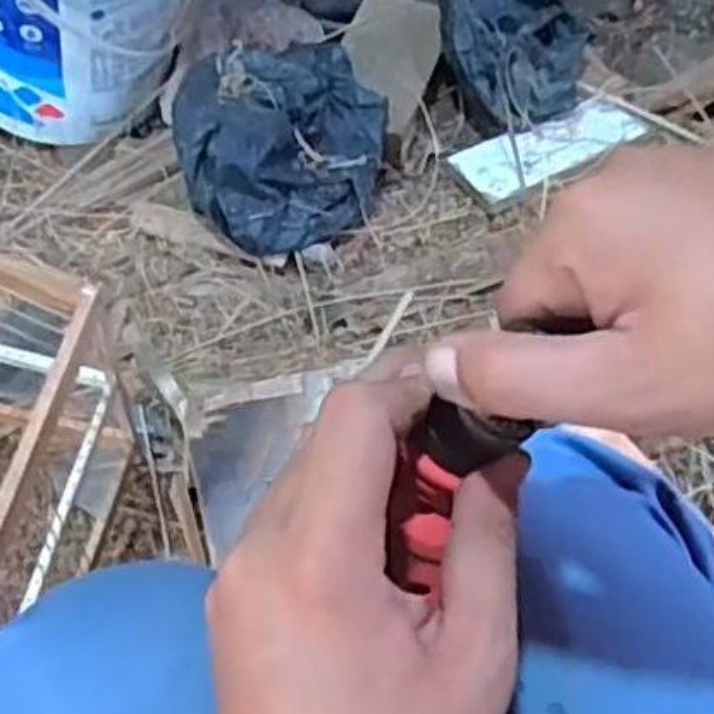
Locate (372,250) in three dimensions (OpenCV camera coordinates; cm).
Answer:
(1.7, -12.0, 109.5)

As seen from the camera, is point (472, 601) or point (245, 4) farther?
point (245, 4)

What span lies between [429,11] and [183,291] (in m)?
0.483

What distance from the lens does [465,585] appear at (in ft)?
0.940

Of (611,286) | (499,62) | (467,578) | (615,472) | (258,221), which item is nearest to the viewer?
(611,286)

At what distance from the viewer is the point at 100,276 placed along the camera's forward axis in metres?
1.064

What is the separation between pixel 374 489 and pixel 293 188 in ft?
2.742

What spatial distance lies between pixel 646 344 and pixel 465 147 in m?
0.940

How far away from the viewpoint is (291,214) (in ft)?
3.487

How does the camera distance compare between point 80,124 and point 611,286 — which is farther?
point 80,124

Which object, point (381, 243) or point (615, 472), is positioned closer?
point (615, 472)

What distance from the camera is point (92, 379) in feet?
2.526

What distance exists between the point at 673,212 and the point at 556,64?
0.957 metres

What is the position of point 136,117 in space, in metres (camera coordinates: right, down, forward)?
(-0.266, -0.288, 1.167)

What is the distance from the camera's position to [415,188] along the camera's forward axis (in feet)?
3.722

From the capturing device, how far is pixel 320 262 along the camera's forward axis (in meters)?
1.064

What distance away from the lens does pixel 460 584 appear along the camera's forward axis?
287 millimetres

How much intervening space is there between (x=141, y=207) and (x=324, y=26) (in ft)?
1.106

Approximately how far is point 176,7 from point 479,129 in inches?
15.25

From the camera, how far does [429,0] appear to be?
1227mm

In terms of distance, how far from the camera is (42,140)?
1.137 m

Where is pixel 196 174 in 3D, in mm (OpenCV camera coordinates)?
(-168, -191, 1020)

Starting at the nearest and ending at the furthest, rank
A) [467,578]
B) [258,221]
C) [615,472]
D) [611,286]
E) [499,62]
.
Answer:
[611,286]
[467,578]
[615,472]
[258,221]
[499,62]
